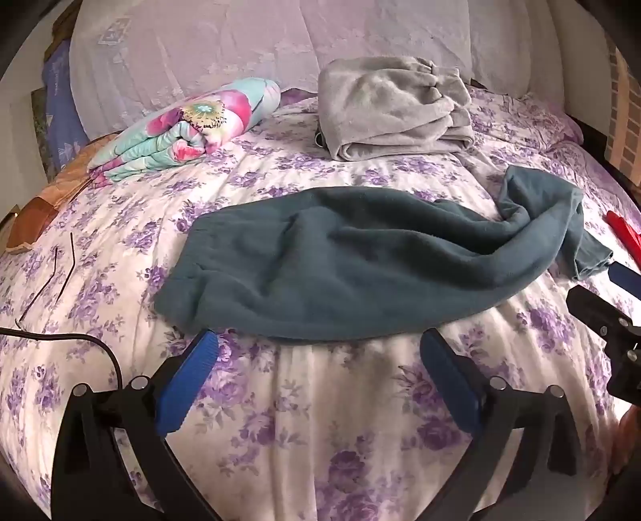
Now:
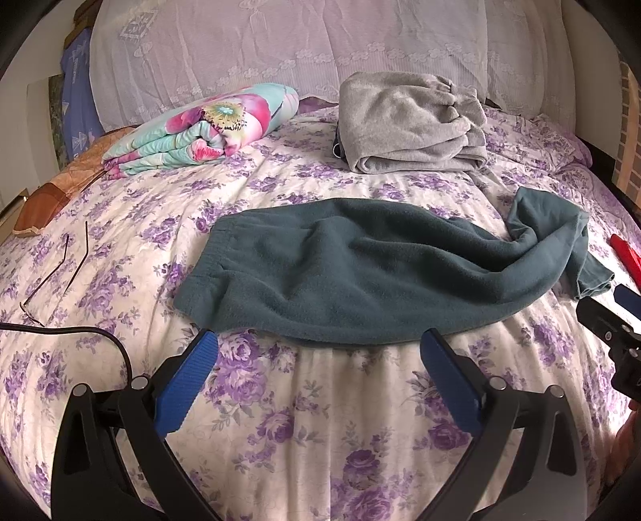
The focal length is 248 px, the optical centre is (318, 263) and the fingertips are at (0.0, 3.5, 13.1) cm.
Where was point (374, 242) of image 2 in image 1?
[355, 231]
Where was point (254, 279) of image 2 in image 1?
[230, 278]
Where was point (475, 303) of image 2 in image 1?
[465, 290]
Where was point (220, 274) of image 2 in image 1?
[198, 275]
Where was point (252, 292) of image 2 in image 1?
[228, 291]
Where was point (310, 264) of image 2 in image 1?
[288, 258]
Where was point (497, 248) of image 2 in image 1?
[487, 229]
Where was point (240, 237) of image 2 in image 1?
[217, 235]
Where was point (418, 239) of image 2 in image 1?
[401, 225]
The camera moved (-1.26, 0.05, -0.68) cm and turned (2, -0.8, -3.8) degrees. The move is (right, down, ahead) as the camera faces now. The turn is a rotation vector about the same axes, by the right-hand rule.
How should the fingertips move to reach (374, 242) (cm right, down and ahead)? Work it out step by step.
Same point in image 1: (355, 231)
Lens distortion: small
Corrected for the turn = (355, 231) rotated by (-2, 0.8, 3.8) degrees = (360, 242)
Parallax in x = 360 - 374 = -14 px
Pixels from centre = 360 - 318 = 42 px
Depth = (focal length * move right - pixels from centre * move ahead) / parallax = (248 * (-1.26) - 42 * (-0.68)) / (-14) = (-312.48 - (-28.56)) / (-14) = -283.92 / (-14) = 20.3 cm
Right of the camera = (x - centre x) * depth / focal length = (374 - 318) * 20.3 / 248 = 4.6 cm
Down from the camera = (y - centre y) * depth / focal length = (242 - 263) * 20.3 / 248 = -1.7 cm
From the fingertips = (right, down, depth) - fingertips = (4.6, -1.7, 20.3) - (0.0, 3.5, 13.1) = (4.6, -5.2, 7.2) cm
If I closed now, would that point be between the fingertips? no
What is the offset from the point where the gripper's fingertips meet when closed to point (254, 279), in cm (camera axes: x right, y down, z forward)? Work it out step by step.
Same point in image 1: (230, 278)
Lens distortion: too large to triangulate
Depth by eye: about 15.8 cm
Right of the camera = (x - centre x) * depth / focal length = (254 - 318) * 15.8 / 248 = -4.1 cm
Down from the camera = (y - centre y) * depth / focal length = (279 - 263) * 15.8 / 248 = 1.0 cm
From the fingertips = (right, down, depth) - fingertips = (-4.1, 1.0, 15.8) - (0.0, 3.5, 13.1) = (-4.1, -2.5, 2.7) cm
If I closed now, would that point be between the fingertips? no
